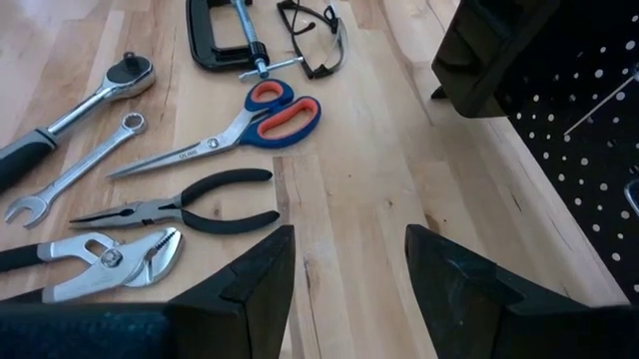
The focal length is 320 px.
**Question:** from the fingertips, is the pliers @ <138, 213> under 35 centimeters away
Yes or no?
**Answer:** yes

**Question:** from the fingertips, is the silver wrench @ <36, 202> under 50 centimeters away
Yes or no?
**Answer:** yes

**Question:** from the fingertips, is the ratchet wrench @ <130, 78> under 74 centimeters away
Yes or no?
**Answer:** yes

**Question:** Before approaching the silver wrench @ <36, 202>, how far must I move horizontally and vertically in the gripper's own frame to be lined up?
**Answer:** left 23.1 centimeters, down 4.8 centimeters

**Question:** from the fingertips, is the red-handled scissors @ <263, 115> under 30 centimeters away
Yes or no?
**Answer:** yes

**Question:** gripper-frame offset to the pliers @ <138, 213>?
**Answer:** left 15.2 centimeters, down 5.6 centimeters, forward 12.7 centimeters

